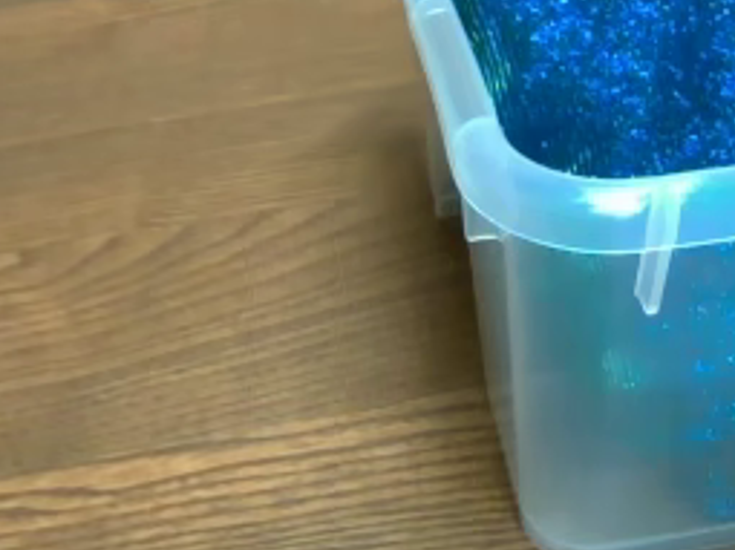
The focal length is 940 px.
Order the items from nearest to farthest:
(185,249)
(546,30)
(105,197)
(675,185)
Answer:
(675,185) < (546,30) < (185,249) < (105,197)

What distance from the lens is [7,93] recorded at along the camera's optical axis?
0.502 metres

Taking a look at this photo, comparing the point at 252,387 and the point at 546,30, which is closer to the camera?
the point at 546,30

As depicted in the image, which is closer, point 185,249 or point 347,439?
point 347,439

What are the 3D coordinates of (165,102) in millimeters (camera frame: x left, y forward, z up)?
(99, 480, 84)

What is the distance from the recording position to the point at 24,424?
1.038ft

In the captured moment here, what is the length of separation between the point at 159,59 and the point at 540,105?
0.336 metres

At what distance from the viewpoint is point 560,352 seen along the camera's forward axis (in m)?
0.182

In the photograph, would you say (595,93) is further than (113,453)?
No

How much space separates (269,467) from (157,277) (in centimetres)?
11.1

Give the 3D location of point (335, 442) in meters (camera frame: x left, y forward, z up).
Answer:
(0.010, 0.297, -0.054)

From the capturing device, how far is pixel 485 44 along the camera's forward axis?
23.8 cm

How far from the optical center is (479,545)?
261 millimetres

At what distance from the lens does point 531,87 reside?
0.228 meters

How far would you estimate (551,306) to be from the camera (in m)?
0.173

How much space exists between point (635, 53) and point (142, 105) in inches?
12.08

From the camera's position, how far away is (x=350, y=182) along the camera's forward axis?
0.411 metres

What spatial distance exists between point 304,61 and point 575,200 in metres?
0.363

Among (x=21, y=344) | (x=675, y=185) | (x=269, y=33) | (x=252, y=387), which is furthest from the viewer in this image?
(x=269, y=33)

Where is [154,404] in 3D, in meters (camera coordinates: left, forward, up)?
(0.071, 0.318, -0.044)

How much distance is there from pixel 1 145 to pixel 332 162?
161 mm

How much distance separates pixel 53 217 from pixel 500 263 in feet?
0.929

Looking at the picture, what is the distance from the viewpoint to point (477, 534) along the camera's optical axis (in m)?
0.264
